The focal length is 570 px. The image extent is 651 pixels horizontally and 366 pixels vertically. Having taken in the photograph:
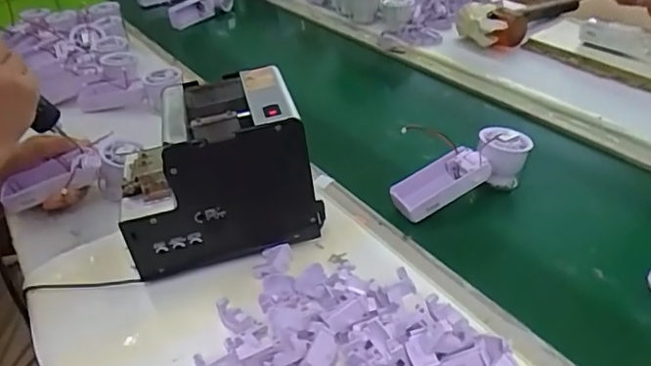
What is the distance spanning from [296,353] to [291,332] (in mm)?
20

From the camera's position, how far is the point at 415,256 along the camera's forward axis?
575 mm

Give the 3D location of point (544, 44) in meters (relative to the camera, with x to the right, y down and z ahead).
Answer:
(0.355, -0.224, 0.925)

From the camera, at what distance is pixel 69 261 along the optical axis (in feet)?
1.95

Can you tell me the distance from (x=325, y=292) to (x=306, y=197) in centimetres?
10.2

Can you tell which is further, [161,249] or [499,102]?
[499,102]

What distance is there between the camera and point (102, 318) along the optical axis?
53.7cm

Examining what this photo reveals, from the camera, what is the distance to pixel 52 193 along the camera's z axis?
26.20 inches

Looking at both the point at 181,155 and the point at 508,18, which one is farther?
the point at 508,18

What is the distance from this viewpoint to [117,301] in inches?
21.63

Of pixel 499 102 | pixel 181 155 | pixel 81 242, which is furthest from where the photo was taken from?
pixel 499 102

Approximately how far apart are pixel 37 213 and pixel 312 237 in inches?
13.32

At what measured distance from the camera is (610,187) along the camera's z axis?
678 mm

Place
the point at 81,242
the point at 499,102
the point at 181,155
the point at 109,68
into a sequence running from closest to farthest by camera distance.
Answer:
the point at 181,155 → the point at 81,242 → the point at 499,102 → the point at 109,68

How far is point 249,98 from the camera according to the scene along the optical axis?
55.6cm

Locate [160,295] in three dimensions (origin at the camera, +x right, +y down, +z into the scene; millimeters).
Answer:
(-158, 107, 548)

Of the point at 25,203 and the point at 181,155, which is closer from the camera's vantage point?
the point at 181,155

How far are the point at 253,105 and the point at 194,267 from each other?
171 millimetres

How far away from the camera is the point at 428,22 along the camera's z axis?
106.1 cm

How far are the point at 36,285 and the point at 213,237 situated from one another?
190mm

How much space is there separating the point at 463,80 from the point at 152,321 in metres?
0.58

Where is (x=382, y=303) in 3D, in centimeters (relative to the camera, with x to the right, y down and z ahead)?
(4.9, 10.3, 49.0)
